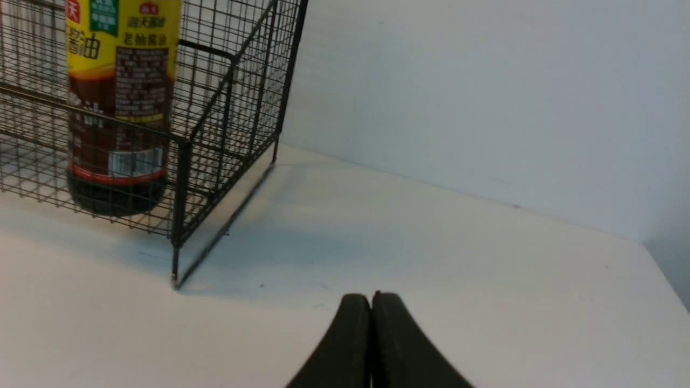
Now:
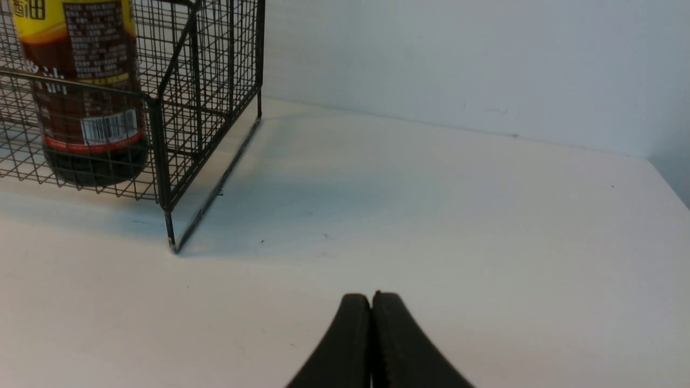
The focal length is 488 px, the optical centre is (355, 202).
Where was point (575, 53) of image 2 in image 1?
[580, 136]
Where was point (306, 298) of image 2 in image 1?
[302, 348]
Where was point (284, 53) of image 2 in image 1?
[304, 105]
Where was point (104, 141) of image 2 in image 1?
[127, 175]
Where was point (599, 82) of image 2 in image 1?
[601, 166]
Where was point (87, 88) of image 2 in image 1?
[122, 125]
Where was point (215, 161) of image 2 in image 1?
[227, 202]
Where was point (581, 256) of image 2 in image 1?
[573, 335]
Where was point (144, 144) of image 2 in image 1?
[164, 180]
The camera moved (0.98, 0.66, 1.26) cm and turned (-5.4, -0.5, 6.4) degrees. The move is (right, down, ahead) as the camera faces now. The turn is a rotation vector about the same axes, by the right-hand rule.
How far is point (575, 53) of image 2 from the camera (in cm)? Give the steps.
Match in image 1: (580, 136)
Lens distortion: small
Corrected for the turn = (580, 136) rotated by (5.4, 0.5, -6.4) degrees = (578, 62)
Disparity in y = 62 - 53 = 9 px, too small to triangulate
Depth by eye ~ 52.2 cm
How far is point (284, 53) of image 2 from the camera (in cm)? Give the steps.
Match in image 1: (304, 105)
Lens distortion: small
Corrected for the turn = (304, 105) rotated by (5.4, 0.5, -6.4) degrees = (294, 63)
Disparity in x = 294 - 284 = 10 px
Pixels from centre = 294 - 355 = -61 px
Depth = (focal length * move right - pixels from centre * move ahead) / disparity = (488 * 0.98 - (-61) * 1.26) / 10 = (478.24 - (-76.86)) / 10 = 555.1 / 10 = 55.5 cm
